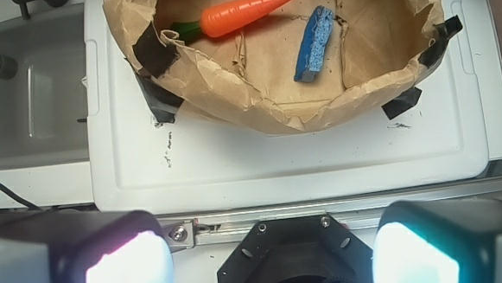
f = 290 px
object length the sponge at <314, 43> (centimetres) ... 7.7
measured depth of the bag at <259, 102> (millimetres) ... 170
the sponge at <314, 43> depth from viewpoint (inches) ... 11.0
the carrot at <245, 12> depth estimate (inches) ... 11.0
